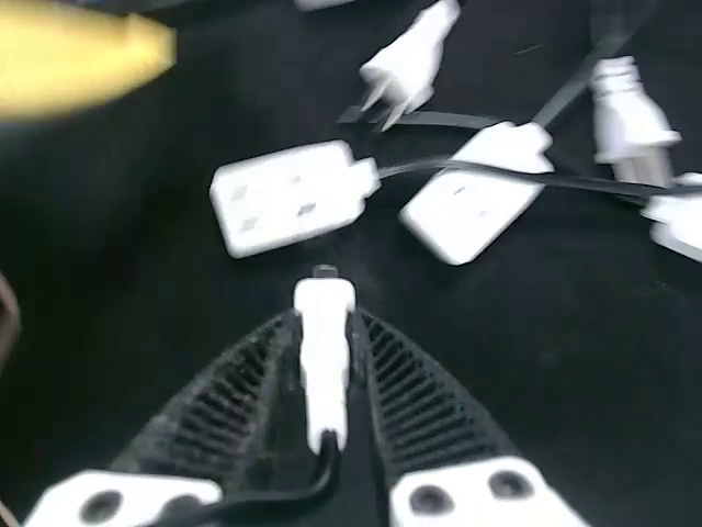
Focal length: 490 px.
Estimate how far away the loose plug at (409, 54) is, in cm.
18.4
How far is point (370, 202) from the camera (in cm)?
19.6
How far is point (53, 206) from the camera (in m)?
0.19
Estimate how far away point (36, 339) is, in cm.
18.9
